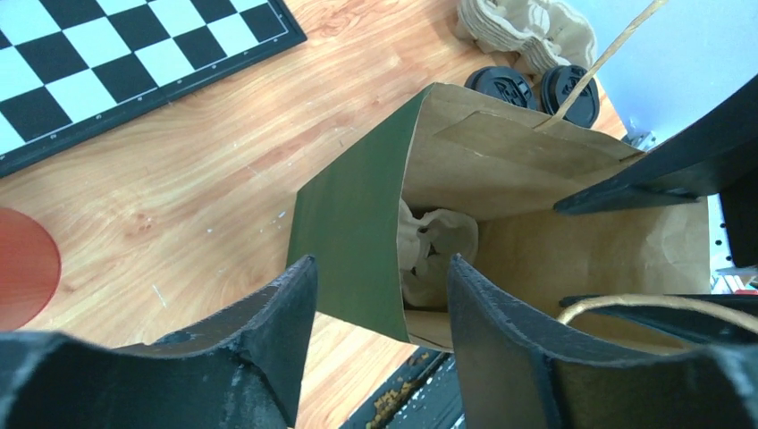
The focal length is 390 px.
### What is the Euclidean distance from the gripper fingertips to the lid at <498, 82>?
Approx. 33.6 centimeters

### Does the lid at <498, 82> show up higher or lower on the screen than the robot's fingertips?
Higher

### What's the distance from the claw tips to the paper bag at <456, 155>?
Approx. 12.5 centimeters

